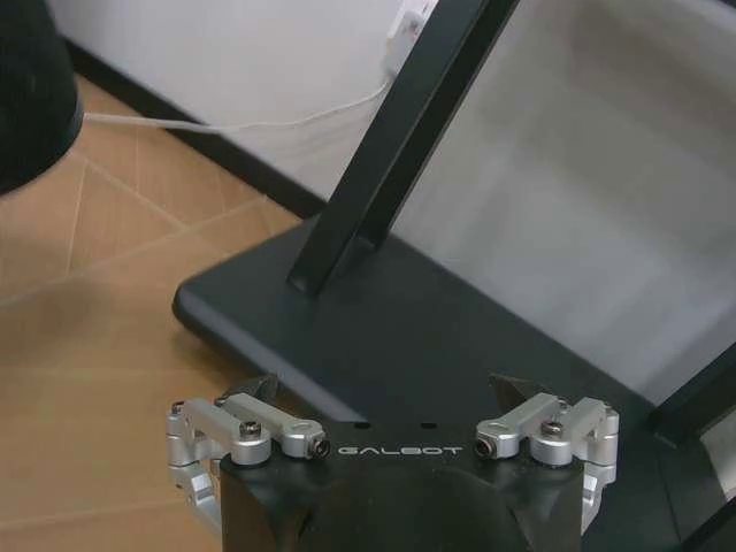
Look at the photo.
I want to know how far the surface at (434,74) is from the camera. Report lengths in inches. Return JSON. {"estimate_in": 17.5}
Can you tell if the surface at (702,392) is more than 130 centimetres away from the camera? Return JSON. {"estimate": false}
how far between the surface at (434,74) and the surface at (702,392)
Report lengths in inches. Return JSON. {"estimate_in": 21.9}
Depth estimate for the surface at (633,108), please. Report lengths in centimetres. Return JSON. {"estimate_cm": 62.8}
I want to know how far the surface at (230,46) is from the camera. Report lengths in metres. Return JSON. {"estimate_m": 0.797}
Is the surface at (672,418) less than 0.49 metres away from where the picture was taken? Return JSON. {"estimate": false}
